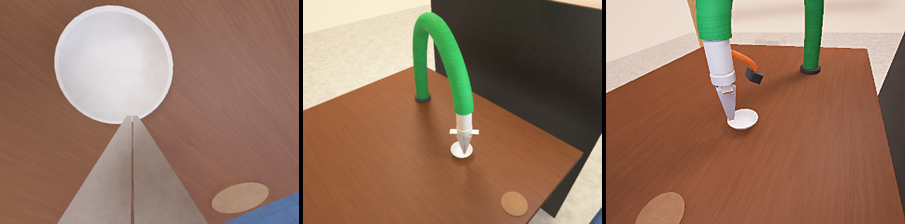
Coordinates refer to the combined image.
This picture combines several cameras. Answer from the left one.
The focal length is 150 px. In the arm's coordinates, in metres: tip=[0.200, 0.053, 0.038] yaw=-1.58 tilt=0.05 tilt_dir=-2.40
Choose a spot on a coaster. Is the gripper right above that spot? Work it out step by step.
Coaster: at (239, 196)
Where the gripper would land: (131, 107)
Offset right in the picture ≈ 0.176 m
Offset up in the picture ≈ -0.172 m
Picture right, in the arm's axes = (cos(yaw), sin(yaw)) = (cos(-1.58), sin(-1.58)) = (-0.009, -1.000)
Picture up, in the arm's axes = (-sin(yaw), cos(yaw)) = (1.000, -0.009)
Move = offset right * picture right + offset up * picture up = 0.176 * (-0.009, -1.000) + (-0.172) * (1.000, -0.009) = (-0.174, -0.174) m
New position = tip + move = (0.200, 0.053) + (-0.174, -0.174) = (0.026, -0.121) m
Distance to move = sqrt((-0.174)^2 + (-0.174)^2) = 0.246 m
Lined up (within 0.02 m)? 0.246 >= 0.02, so no
